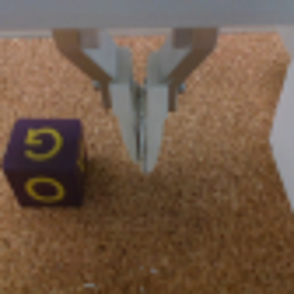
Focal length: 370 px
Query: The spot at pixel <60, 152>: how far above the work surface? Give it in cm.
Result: Around 3.4 cm
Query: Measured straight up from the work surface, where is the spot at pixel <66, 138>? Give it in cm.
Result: Around 3.4 cm
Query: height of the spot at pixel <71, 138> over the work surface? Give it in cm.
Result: Around 3.4 cm
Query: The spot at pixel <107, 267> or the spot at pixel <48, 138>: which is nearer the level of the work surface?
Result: The spot at pixel <107, 267>
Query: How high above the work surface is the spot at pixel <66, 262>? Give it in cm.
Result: Around 0.0 cm
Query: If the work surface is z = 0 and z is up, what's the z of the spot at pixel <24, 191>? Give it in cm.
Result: Around 1.6 cm
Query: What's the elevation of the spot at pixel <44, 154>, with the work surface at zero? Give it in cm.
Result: Around 3.4 cm
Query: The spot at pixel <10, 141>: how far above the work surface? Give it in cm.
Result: Around 3.4 cm
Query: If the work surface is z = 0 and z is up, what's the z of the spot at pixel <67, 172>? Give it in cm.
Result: Around 3.1 cm
